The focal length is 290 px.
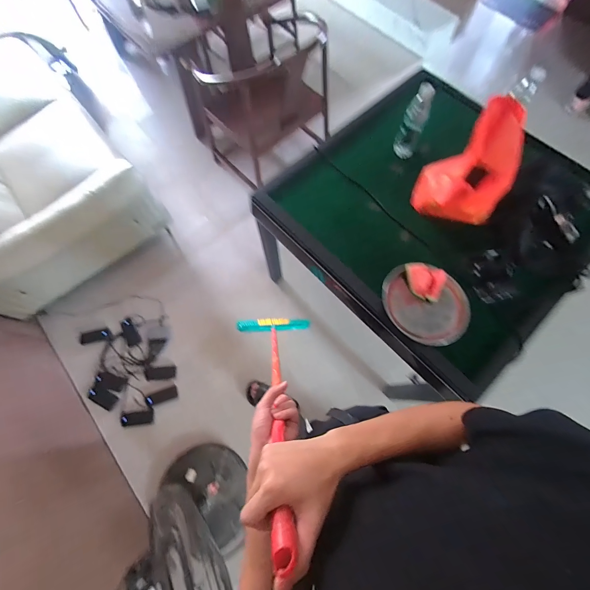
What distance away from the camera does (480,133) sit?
81.4 centimetres

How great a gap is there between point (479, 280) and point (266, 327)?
88.0 cm

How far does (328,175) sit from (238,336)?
3.207 feet

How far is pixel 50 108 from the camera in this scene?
1647 mm

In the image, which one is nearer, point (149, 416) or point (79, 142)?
point (149, 416)

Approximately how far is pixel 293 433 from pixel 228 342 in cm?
121.2

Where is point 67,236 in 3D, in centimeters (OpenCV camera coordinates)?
(-106.6, -27.3, 133.4)

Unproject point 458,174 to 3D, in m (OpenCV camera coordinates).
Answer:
(0.436, -0.322, 0.761)

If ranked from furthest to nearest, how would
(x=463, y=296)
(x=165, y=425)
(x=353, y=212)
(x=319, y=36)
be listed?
(x=165, y=425) → (x=319, y=36) → (x=353, y=212) → (x=463, y=296)

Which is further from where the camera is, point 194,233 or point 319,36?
point 194,233

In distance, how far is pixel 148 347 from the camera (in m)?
1.552

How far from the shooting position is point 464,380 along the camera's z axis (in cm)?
76.3

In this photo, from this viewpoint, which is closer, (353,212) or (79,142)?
(353,212)

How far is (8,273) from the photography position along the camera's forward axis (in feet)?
4.122

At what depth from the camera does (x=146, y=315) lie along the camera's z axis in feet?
5.240

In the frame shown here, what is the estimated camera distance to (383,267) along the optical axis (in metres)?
1.049

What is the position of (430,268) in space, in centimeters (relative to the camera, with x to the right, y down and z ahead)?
(39.5, -7.7, 83.2)

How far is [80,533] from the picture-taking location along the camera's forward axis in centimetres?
102.1

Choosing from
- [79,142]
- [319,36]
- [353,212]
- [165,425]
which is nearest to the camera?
[353,212]

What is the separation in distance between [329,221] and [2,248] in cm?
136.6

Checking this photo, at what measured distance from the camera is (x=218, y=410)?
1.499 metres

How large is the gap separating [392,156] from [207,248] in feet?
3.632

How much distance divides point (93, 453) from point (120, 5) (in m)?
2.250
